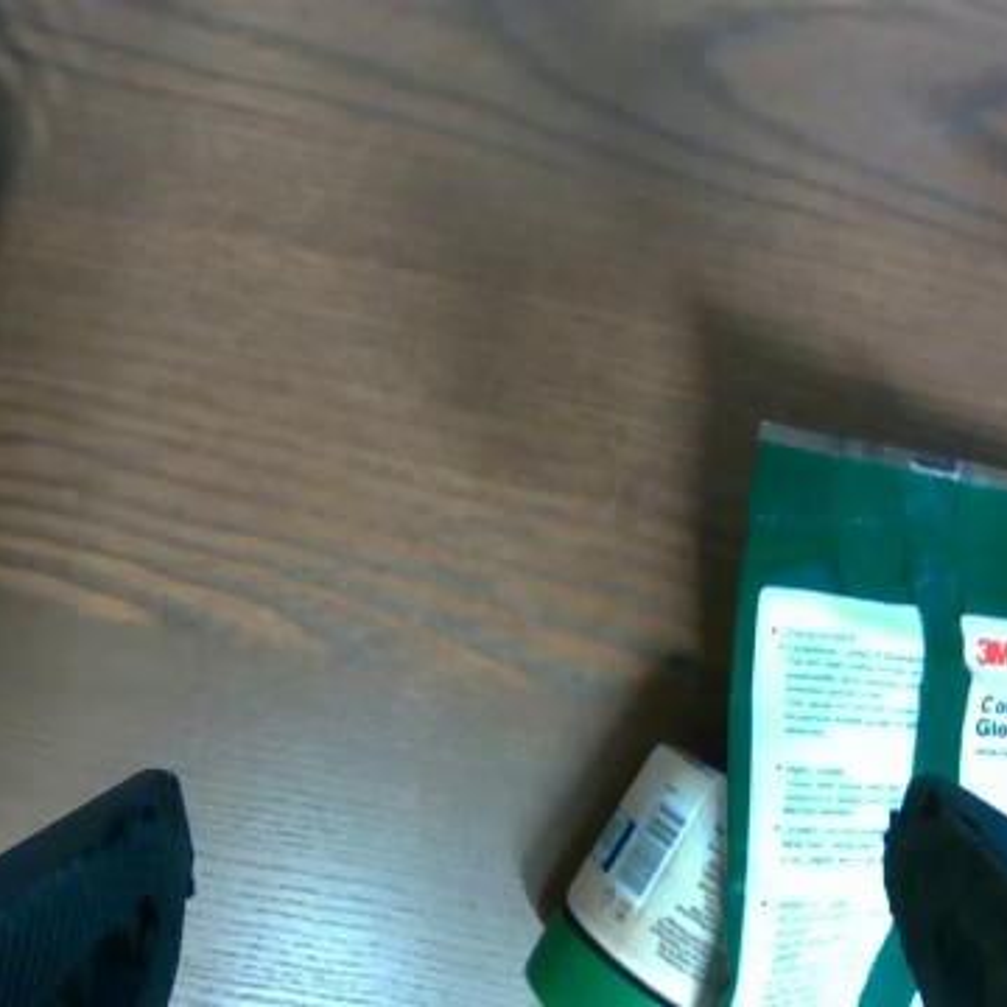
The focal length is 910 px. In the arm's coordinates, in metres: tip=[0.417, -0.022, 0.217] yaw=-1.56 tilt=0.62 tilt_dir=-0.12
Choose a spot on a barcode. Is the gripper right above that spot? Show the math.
Barcode: at (641, 865)
Where the gripper would land: (468, 703)
Offset right in the picture ≈ 0.049 m
Offset up in the picture ≈ -0.042 m
Picture right, in the arm's axes = (cos(yaw), sin(yaw)) = (cos(-1.56), sin(-1.56)) = (0.011, -1.000)
Picture up, in the arm's axes = (-sin(yaw), cos(yaw)) = (1.000, 0.011)
Move = offset right × picture right + offset up × picture up = 0.049 × (0.011, -1.000) + (-0.042) × (1.000, 0.011) = (-0.041, -0.049) m
New position = tip + move = (0.417, -0.022) + (-0.041, -0.049) = (0.376, -0.071) m
Length of the move = √((-0.041)² + (-0.049)²) = 0.064 m
Lined up (within 0.02 m)? 0.064 ≥ 0.02, so no
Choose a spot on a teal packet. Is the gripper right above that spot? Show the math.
Teal packet: at (921, 558)
Where the gripper would land: (468, 703)
Offset right in the picture ≈ 0.128 m
Offset up in the picture ≈ 0.047 m
Picture right, in the arm's axes = (cos(yaw), sin(yaw)) = (cos(-1.56), sin(-1.56)) = (0.011, -1.000)
Picture up, in the arm's axes = (-sin(yaw), cos(yaw)) = (1.000, 0.011)
Move = offset right × picture right + offset up × picture up = 0.128 × (0.011, -1.000) + 0.047 × (1.000, 0.011) = (0.048, -0.127) m
New position = tip + move = (0.417, -0.022) + (0.048, -0.127) = (0.465, -0.149) m
Length of the move = √(0.048² + (-0.127)²) = 0.136 m
Lined up (within 0.02 m)? 0.136 ≥ 0.02, so no
